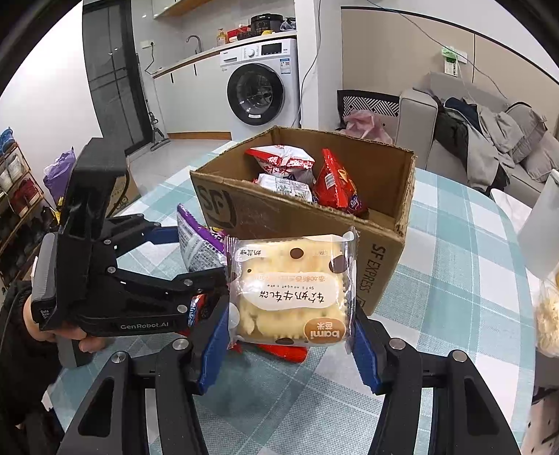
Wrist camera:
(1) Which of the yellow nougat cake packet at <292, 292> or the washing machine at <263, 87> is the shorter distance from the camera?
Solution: The yellow nougat cake packet
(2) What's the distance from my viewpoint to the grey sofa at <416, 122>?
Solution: 83.2 cm
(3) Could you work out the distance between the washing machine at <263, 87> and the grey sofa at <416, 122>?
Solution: 107.9 cm
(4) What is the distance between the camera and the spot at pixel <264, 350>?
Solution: 17.2 cm
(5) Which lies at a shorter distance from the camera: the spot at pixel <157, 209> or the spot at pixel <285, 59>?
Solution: The spot at pixel <157, 209>
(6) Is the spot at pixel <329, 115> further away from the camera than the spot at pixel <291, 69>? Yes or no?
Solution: Yes
